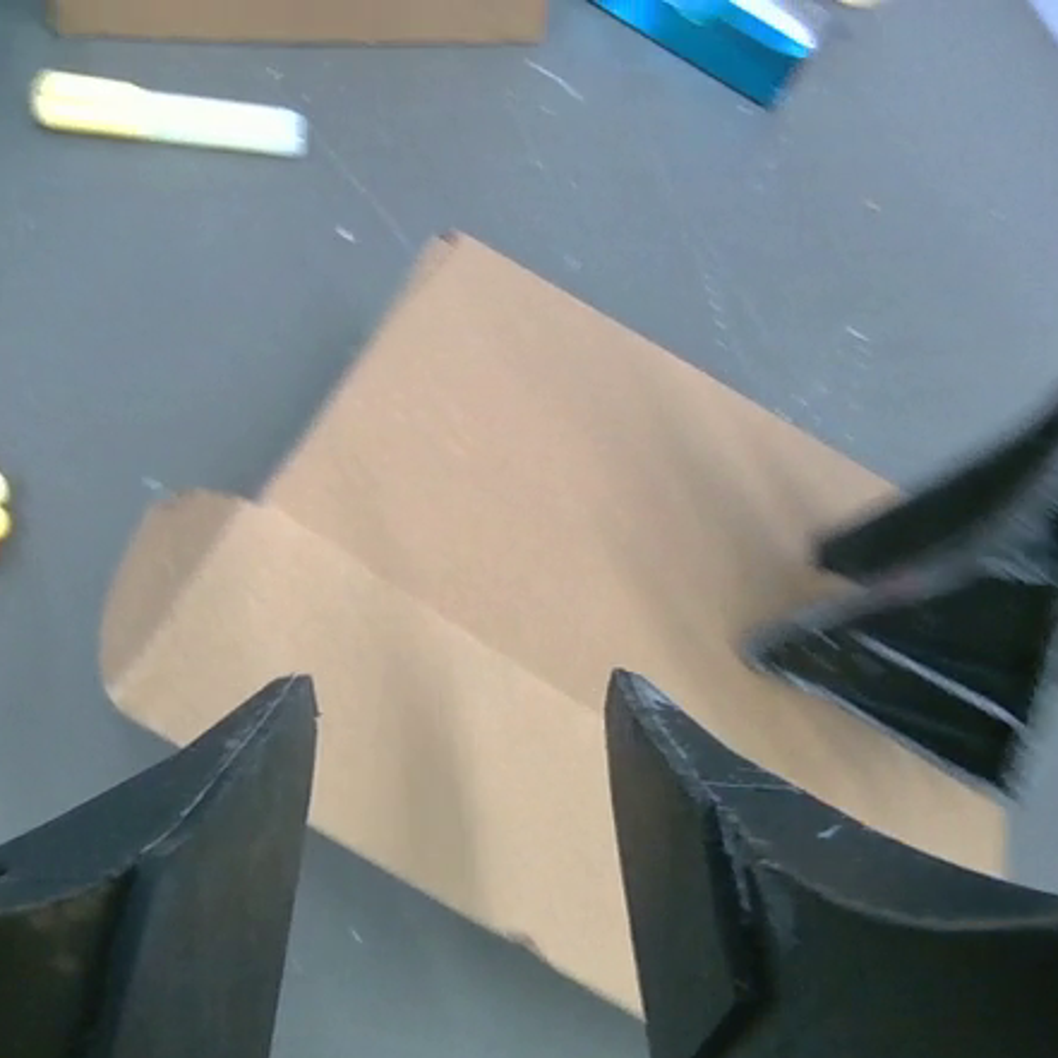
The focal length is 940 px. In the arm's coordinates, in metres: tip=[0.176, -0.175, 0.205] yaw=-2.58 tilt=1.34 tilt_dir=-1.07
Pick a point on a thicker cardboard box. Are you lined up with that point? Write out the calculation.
Thicker cardboard box: pixel (526, 505)
Where the gripper would land if lowered vertically: (365, 815)
Offset right in the image ≈ 0.044 m
Offset up in the image ≈ 0.093 m
Image right, in the arm's axes = (cos(yaw), sin(yaw)) = (cos(-2.58), sin(-2.58)) = (-0.846, -0.533)
Image up, in the arm's axes = (-sin(yaw), cos(yaw)) = (0.533, -0.846)
Move = offset right × image right + offset up × image up = 0.044 × (-0.846, -0.533) + 0.093 × (0.533, -0.846) = (0.012, -0.102) m
Goal = tip + move = (0.176, -0.175) + (0.012, -0.102) = (0.188, -0.277) m
Distance to move = √(0.012² + (-0.102)²) = 0.103 m
Lined up (within 0.02 m)? 0.103 ≥ 0.02, so no
